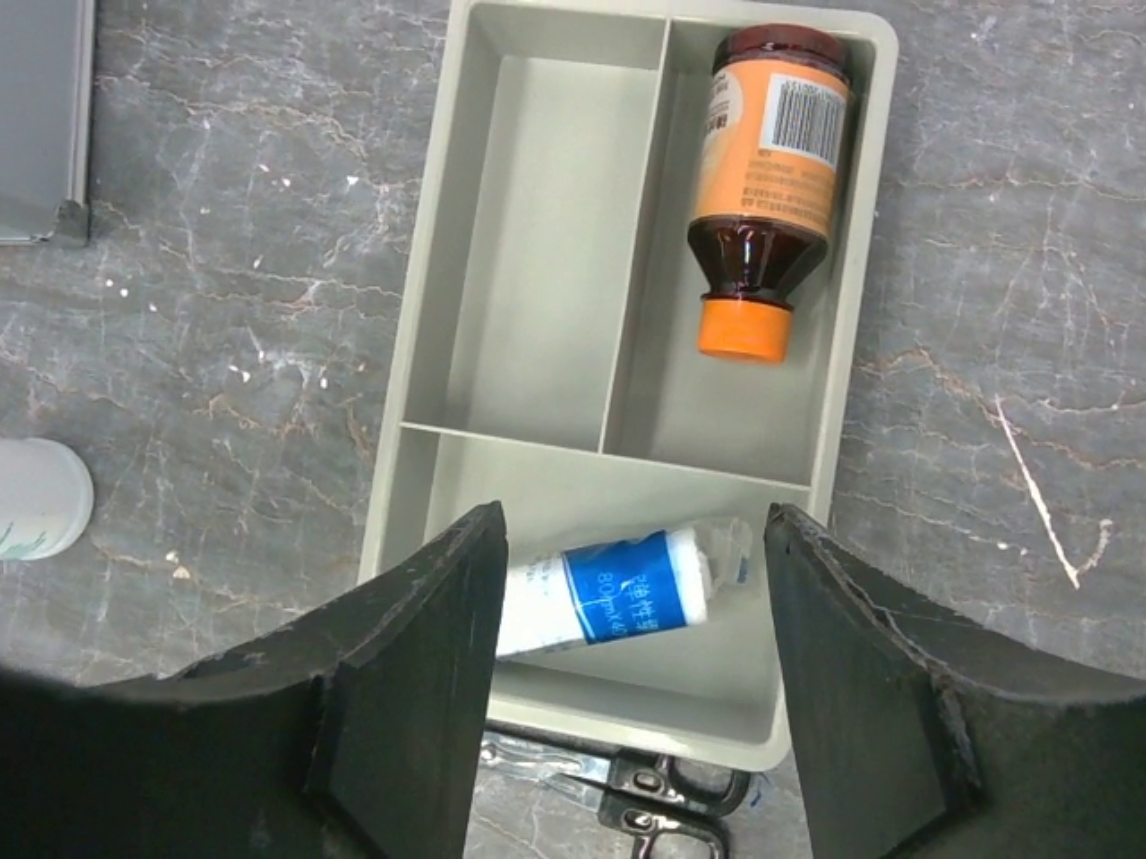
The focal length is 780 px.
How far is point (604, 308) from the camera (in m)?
0.277
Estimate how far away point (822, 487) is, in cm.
23.6
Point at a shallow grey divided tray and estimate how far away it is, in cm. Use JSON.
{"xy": [564, 412], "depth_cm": 27.8}
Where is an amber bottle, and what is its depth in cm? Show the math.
Pixel: (781, 90)
Opposite edges: (698, 183), (833, 201)
Apparent span = sqrt((833 - 698)**2 + (201 - 183)**2) = 136 px
Real span ~ 4.1 cm
Depth = focal length * real span / apparent span = 780 * 4.1 / 136 = 23.5 cm
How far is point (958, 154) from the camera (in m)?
0.267
